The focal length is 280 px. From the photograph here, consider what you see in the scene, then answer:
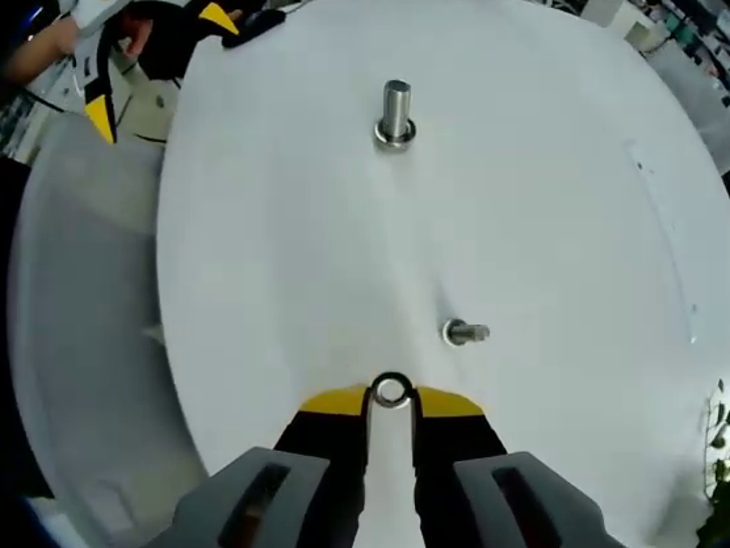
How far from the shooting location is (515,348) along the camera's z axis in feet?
0.60

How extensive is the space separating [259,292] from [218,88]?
27.6 cm

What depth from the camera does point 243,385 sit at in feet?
0.62

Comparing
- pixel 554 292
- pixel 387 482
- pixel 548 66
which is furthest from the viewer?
pixel 548 66

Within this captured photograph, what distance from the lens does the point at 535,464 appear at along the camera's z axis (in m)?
0.05

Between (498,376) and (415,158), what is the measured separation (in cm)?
18.8

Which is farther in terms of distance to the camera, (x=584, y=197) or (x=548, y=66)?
(x=548, y=66)

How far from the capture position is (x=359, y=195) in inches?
8.47

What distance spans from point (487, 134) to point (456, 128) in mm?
32

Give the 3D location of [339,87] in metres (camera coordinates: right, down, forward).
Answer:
(-0.029, -0.194, 0.244)

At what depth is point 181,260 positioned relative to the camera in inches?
8.40

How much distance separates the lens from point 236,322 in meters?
0.20

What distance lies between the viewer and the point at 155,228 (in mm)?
232

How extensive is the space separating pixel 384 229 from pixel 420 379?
11.3 centimetres

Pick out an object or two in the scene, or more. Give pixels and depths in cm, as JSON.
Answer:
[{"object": "metal washer", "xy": [393, 394], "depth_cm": 13.0}, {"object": "small upright bolt", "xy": [462, 333], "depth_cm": 17.0}]

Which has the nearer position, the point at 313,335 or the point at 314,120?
the point at 313,335

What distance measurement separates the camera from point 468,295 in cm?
19.4

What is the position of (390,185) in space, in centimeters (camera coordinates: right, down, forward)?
(2.0, -7.0, 21.5)
